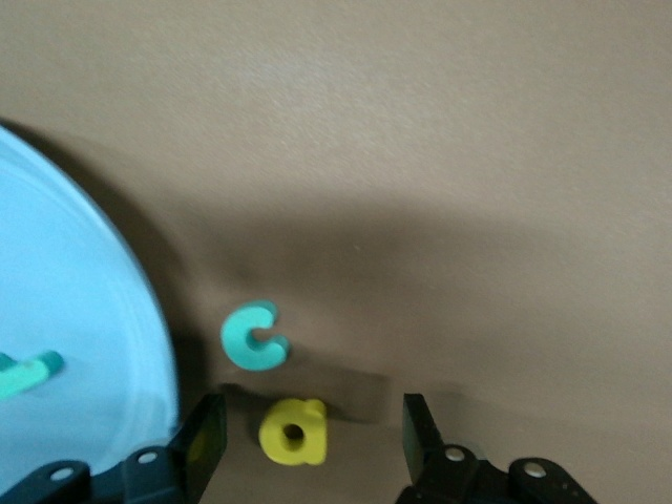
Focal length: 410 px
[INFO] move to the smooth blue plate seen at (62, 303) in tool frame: Left by 90 mm, up by 46 mm, back by 14 mm
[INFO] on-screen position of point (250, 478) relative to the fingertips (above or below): Below
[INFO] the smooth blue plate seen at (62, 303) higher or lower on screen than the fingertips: Higher
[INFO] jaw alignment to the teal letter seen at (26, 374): Left by 103 mm, up by 21 mm
